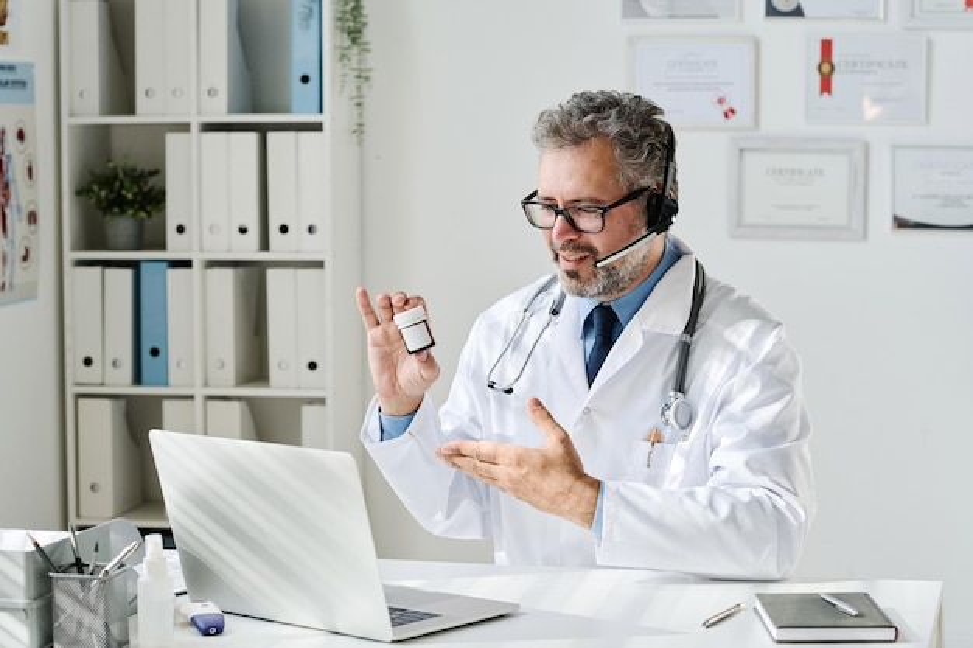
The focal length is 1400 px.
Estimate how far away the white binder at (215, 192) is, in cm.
377.5
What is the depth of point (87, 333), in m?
3.834
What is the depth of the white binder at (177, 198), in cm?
379.7
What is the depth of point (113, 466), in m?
3.850
